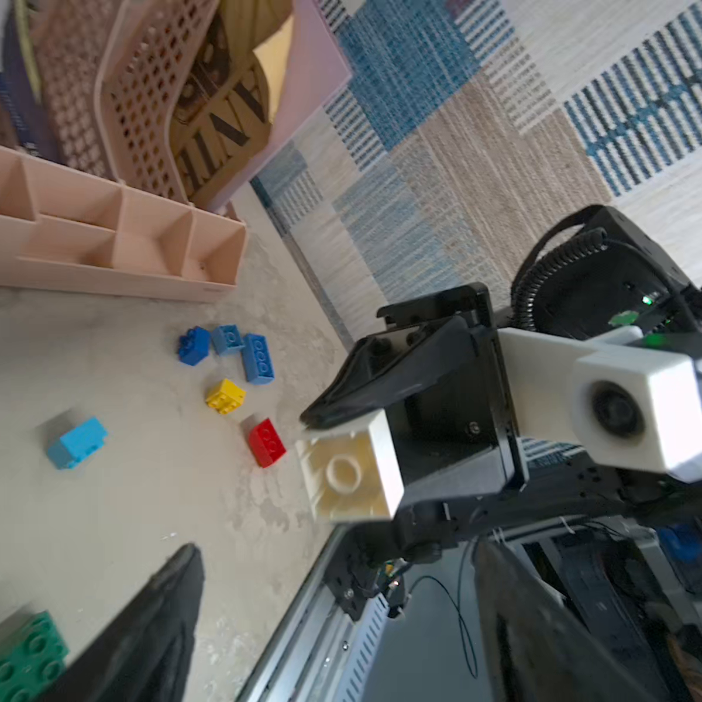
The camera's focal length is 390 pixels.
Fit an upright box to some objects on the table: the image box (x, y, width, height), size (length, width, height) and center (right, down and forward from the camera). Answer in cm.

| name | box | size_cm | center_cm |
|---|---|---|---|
| blue toy brick | [47, 418, 60, 51] | [3.2, 2.4, 2.9] | [-22.2, 7.3, 32.0] |
| blue toy brick | [177, 326, 34, 40] | [3.1, 2.3, 2.8] | [-18.5, -0.4, 45.4] |
| yellow toy brick | [206, 379, 40, 36] | [3.2, 1.9, 2.9] | [-14.9, 5.2, 45.8] |
| red toy brick | [249, 419, 36, 49] | [4.6, 2.8, 2.1] | [-10.6, 10.7, 48.2] |

